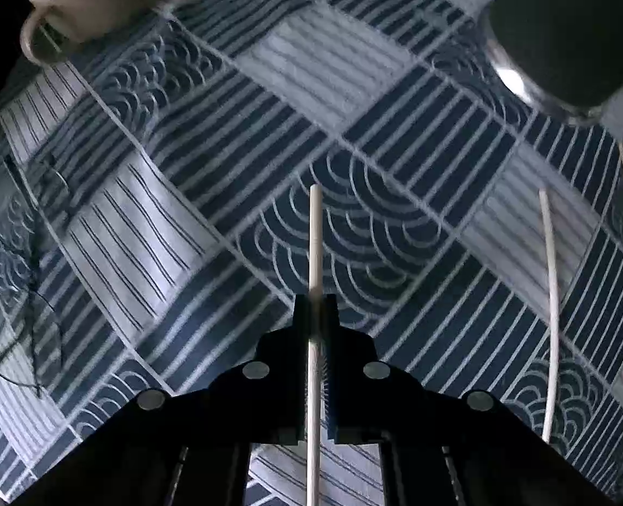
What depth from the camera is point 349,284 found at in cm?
14.8

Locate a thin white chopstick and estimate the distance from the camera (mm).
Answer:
(315,244), 135 mm

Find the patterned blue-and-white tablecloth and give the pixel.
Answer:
(259, 113)

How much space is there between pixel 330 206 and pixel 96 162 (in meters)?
0.14

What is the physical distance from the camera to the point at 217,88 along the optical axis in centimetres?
16.4

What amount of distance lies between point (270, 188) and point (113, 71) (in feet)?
0.47

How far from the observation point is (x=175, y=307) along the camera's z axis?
0.478 feet

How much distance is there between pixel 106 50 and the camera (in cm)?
17.3

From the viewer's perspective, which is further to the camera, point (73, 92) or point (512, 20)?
point (73, 92)

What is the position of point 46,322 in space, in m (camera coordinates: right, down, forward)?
(-0.151, 0.044, 0.145)

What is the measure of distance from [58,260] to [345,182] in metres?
0.16

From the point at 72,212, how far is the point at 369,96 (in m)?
0.18

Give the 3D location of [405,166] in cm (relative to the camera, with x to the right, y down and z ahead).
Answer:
(4.6, -4.2, 15.5)

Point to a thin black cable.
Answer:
(27, 303)

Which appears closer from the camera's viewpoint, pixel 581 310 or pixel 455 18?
pixel 581 310

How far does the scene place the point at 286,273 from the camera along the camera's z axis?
0.489ft

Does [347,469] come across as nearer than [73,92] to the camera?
Yes

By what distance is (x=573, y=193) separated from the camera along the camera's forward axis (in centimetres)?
15.2

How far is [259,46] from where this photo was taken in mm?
168

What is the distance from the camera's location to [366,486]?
5.21 inches
